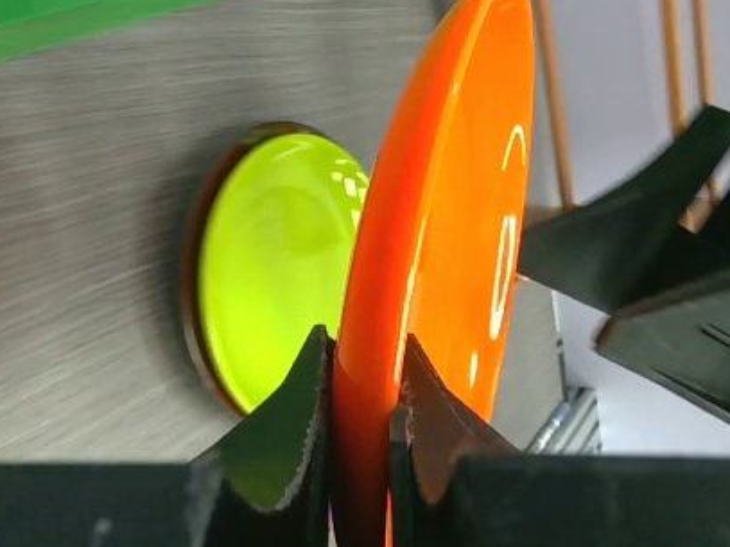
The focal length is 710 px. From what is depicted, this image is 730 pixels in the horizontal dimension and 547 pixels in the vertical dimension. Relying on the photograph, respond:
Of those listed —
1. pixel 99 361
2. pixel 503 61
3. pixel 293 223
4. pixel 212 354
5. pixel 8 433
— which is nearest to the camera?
pixel 503 61

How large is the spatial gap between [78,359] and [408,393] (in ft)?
0.70

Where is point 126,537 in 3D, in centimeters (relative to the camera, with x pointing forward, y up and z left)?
(3.3, -1.2, 1.1)

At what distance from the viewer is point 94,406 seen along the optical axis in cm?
28.5

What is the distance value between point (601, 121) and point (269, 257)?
479 millimetres

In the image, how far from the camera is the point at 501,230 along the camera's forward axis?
22.6 centimetres

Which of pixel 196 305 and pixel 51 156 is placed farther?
pixel 196 305

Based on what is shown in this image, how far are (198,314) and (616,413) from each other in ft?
2.21

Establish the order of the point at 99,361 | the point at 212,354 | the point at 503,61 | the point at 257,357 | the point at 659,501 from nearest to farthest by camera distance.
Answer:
the point at 659,501 → the point at 503,61 → the point at 99,361 → the point at 212,354 → the point at 257,357

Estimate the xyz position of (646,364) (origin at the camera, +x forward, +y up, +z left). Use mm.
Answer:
(227, -30, -91)

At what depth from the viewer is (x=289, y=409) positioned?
95 mm

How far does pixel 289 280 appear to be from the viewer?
365 mm

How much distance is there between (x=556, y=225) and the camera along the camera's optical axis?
0.895 feet

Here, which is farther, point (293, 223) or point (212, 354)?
point (293, 223)

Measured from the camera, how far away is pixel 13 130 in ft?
0.84

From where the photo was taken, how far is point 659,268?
0.975 feet

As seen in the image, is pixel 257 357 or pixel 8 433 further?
pixel 257 357

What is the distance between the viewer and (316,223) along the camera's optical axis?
381 millimetres

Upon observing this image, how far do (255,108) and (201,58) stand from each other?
4.1 cm

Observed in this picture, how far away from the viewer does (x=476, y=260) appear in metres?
0.21

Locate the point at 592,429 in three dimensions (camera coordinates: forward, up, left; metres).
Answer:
(0.835, -0.185, -0.271)

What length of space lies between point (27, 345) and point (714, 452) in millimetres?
765

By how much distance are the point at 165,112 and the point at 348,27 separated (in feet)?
0.52
